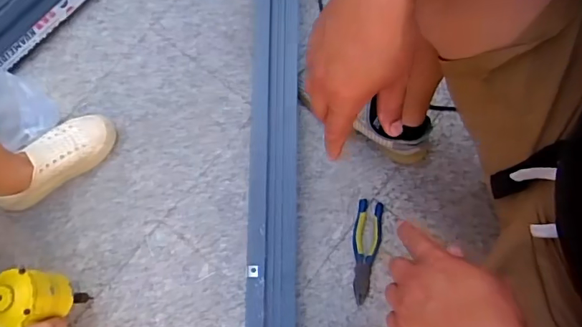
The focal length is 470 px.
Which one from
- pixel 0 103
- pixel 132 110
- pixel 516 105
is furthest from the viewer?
pixel 132 110

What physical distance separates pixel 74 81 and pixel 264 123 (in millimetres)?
417

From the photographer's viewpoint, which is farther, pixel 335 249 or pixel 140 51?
pixel 140 51

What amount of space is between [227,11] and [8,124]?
0.482 m

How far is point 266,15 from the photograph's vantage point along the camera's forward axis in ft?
3.277

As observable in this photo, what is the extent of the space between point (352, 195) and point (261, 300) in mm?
267

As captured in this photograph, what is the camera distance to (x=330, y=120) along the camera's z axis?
44.7 cm

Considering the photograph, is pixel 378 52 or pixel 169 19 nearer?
pixel 378 52

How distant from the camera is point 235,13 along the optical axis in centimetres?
101.1

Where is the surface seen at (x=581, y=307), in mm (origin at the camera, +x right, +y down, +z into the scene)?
(274, 136, 433)

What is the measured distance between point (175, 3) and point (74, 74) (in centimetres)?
26.0

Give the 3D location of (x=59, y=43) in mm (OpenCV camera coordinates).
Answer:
(-495, -256, 1015)

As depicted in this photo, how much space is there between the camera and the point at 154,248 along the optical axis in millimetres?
909

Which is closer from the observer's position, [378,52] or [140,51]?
[378,52]

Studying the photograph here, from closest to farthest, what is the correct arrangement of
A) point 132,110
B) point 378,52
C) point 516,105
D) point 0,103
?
1. point 378,52
2. point 516,105
3. point 0,103
4. point 132,110

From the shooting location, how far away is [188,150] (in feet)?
3.119

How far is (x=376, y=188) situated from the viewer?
3.018ft

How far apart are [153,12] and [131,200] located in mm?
411

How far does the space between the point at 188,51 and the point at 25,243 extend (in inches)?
19.73

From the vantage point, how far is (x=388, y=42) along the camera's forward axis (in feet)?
1.247

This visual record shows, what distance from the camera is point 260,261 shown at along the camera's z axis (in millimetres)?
832

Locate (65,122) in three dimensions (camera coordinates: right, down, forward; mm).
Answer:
(-437, -79, 921)

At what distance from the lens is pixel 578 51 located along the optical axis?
49.0 centimetres
